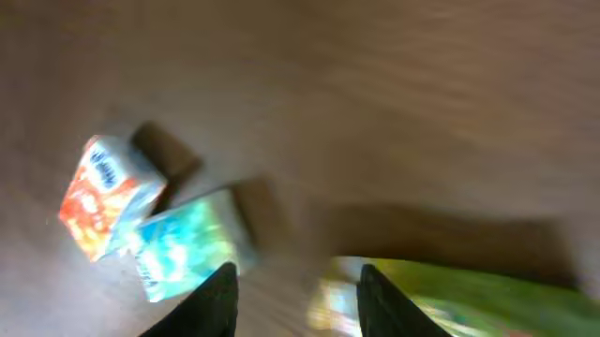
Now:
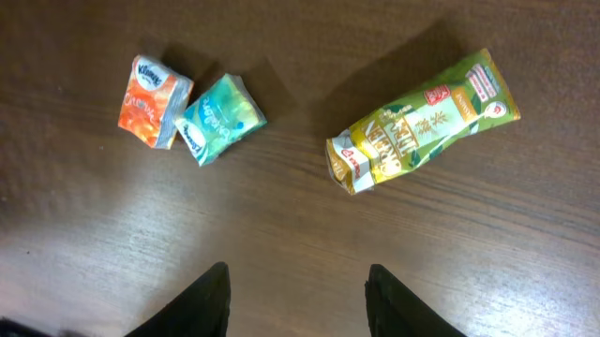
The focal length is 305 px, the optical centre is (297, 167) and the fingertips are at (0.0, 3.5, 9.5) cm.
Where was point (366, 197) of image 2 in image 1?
out of view
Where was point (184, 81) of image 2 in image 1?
[150, 185]
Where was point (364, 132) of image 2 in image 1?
out of view
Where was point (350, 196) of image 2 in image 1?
out of view
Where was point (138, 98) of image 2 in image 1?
[84, 194]
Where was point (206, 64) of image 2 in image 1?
[188, 159]
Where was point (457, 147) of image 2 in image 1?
out of view
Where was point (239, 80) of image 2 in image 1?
[225, 200]
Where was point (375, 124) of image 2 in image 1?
out of view
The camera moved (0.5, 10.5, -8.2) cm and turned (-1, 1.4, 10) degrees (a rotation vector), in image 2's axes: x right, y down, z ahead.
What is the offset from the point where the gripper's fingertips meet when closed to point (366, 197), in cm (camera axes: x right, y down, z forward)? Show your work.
Match in image 1: out of view, so can't triangulate
Estimated depth ~ 28.2 cm
Right of the camera = (x - centre x) * depth / focal length = (366 - 297) * 28.2 / 305 = 6.4 cm
Down from the camera = (y - centre y) * depth / focal length = (197 - 167) * 28.2 / 305 = 2.8 cm
Offset = (right, down, depth) - fingertips = (6.4, 2.8, 28.2) - (0.0, 3.5, 9.5) = (6.4, -0.7, 18.7) cm
Between the fingers? no
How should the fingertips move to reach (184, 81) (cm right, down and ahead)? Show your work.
Match in image 1: (150, 185)
Lens distortion: small
With the camera's turn undone = (150, 185) rotated by (1, -1.4, -10) degrees = (146, 206)
Parallax in y = 206 - 81 = 125 px
Pixels from centre = 206 - 167 = 39 px
Depth = (focal length * move down - pixels from centre * move ahead) / parallax = (305 * 10.5 - 39 * (-8.2)) / 125 = (3202.5 - (-319.8)) / 125 = 3522.3 / 125 = 28.2 cm
Right of the camera = (x - centre x) * depth / focal length = (184 - 297) * 28.2 / 305 = -10.4 cm
Down from the camera = (y - centre y) * depth / focal length = (81 - 167) * 28.2 / 305 = -8.0 cm
Offset = (right, down, depth) - fingertips = (-10.4, -8.0, 28.2) - (0.0, 3.5, 9.5) = (-10.4, -11.5, 18.7) cm
Between the fingers? no
